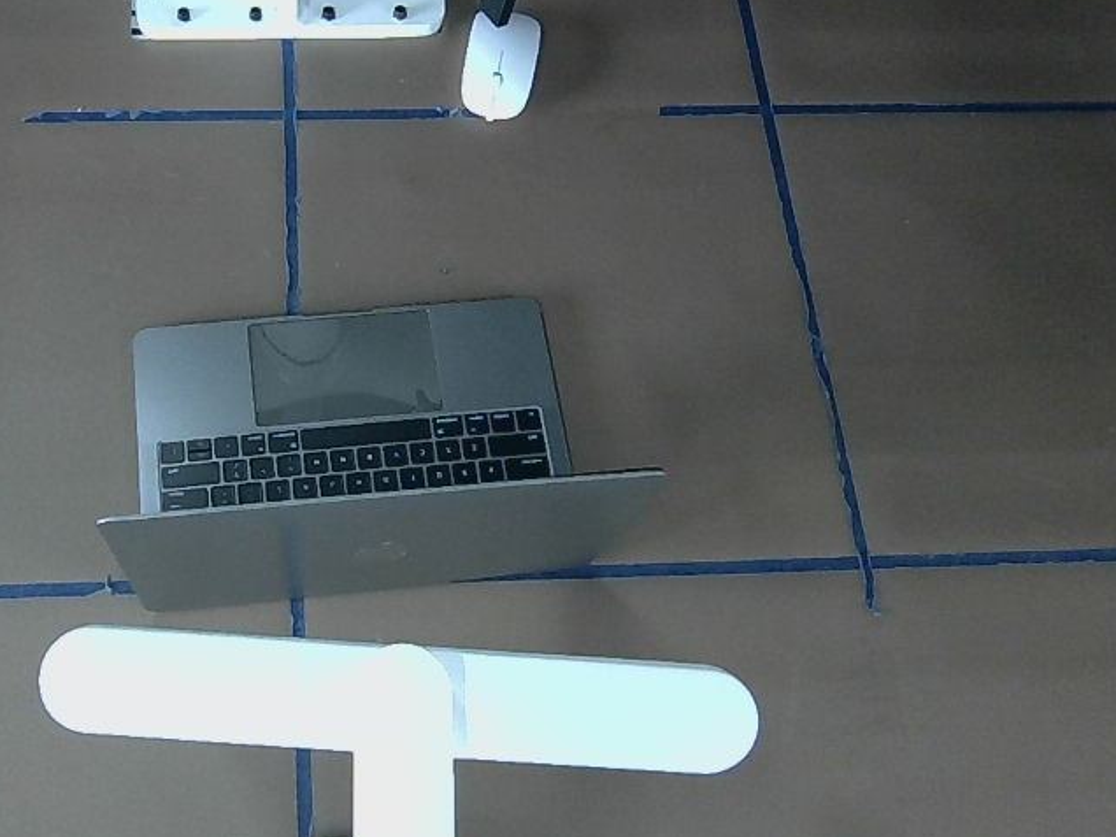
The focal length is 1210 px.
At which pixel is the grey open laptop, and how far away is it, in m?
(236, 479), 0.852 m
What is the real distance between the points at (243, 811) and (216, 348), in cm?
32.9
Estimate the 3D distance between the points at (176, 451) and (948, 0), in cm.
79.4
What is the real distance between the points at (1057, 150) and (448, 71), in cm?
51.6
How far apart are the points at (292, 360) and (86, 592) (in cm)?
22.2
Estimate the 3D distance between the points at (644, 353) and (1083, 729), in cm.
39.1
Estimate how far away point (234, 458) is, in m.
0.86
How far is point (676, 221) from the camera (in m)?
0.97
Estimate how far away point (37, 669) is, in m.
0.46
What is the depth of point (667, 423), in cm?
89.7
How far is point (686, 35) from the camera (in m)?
1.06
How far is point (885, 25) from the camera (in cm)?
106.6
